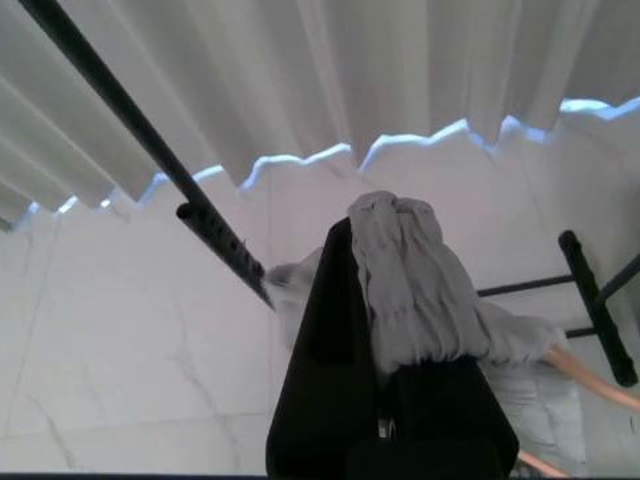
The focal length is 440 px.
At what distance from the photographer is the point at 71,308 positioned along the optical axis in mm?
1389

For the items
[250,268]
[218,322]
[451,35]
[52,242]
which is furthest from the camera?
[52,242]

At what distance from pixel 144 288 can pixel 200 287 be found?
7.56 inches

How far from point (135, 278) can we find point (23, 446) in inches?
21.70

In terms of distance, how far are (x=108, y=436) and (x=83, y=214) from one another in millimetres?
783

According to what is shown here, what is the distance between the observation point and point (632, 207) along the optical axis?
1.164 m

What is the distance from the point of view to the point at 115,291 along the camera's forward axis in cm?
138.5

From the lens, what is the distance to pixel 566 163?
1263 millimetres

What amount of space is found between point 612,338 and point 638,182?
488 millimetres

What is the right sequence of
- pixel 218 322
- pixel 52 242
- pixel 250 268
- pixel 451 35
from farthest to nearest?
pixel 52 242
pixel 218 322
pixel 451 35
pixel 250 268

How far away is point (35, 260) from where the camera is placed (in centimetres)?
150.6

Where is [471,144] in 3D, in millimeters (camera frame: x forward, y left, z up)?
(1359, -489, 304)

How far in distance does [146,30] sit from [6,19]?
12.53 inches

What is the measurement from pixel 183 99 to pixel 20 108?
0.451 meters

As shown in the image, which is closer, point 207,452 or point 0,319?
point 207,452

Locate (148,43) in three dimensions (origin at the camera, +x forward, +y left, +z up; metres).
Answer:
(1.030, 0.406, 0.470)

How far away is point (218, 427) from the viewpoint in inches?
44.56

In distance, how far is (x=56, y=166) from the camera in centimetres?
137.0

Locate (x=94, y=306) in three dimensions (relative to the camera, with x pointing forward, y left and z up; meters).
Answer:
(1.376, 0.715, -0.211)

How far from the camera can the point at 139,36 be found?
1013 mm

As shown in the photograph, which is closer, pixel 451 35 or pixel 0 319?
pixel 451 35

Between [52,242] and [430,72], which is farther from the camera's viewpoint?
[52,242]

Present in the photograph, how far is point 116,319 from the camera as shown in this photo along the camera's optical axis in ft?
4.391
